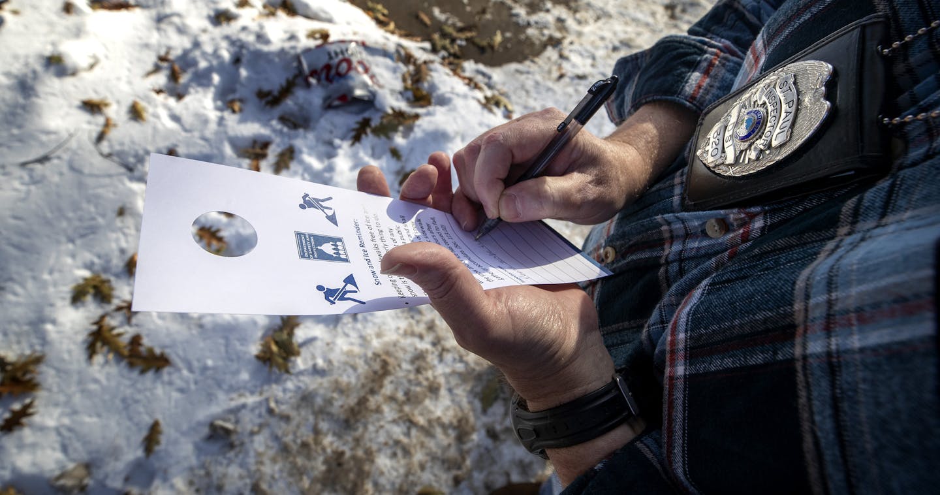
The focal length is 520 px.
The range from the camera to the black leather badge holder is 234 mm.
The range from the camera to the handwritten note is 263 mm.
The range from the camera to the spot at [706, 74] is 344 mm.
The range from the camera to the silver badge is 247 mm.
The range from the camera to the black pen at pixel [562, 138] is 297 mm.
The range from the camera to the spot at [935, 409] is 146 mm.
